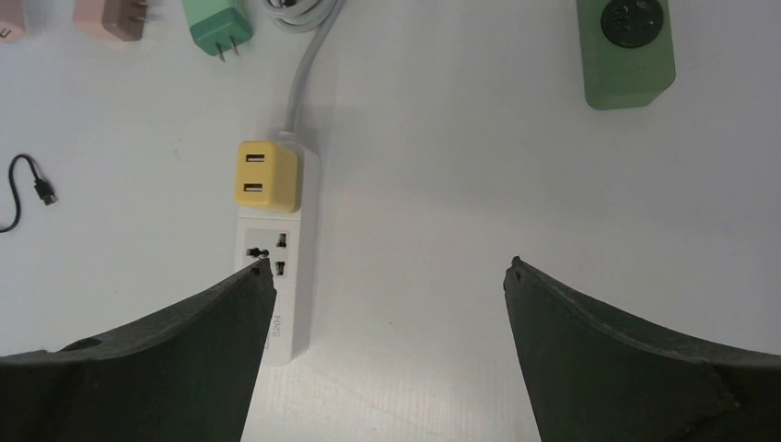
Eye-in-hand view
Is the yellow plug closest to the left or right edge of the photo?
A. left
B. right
A
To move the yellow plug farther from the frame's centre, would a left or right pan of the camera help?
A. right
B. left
A
